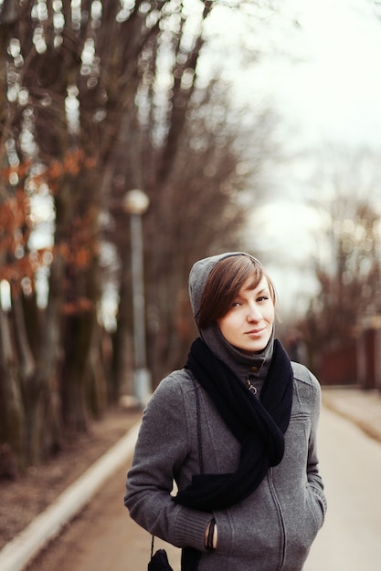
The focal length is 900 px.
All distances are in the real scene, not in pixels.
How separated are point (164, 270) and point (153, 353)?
12.9ft

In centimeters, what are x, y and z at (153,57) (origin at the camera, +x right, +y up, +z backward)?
(-67, 417, -1648)

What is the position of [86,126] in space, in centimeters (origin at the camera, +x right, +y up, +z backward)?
(-161, 246, -1395)

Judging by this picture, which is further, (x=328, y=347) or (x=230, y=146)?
(x=328, y=347)

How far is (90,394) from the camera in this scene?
68.2ft

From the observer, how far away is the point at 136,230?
25.0 meters

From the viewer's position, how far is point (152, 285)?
114 ft

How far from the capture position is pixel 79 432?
17.4 meters

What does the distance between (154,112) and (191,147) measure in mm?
4123

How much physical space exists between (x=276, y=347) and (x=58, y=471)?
991 cm

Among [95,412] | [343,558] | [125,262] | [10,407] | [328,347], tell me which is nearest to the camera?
[343,558]

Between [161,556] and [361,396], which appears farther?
[361,396]

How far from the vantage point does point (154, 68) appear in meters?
17.8

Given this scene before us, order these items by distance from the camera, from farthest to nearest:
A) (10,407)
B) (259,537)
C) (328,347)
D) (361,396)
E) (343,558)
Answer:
1. (328,347)
2. (361,396)
3. (10,407)
4. (343,558)
5. (259,537)

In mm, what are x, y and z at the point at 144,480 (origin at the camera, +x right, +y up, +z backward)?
(-139, -592, -2744)

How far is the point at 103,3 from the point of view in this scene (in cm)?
1139

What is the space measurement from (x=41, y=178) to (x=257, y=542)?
23.9 ft

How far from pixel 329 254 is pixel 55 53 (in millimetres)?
43070

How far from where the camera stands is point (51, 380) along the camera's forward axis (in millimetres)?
12820

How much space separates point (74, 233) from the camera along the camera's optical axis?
14492 millimetres

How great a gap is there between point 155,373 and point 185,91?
47.9 feet

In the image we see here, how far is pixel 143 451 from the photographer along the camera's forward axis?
2.77 metres
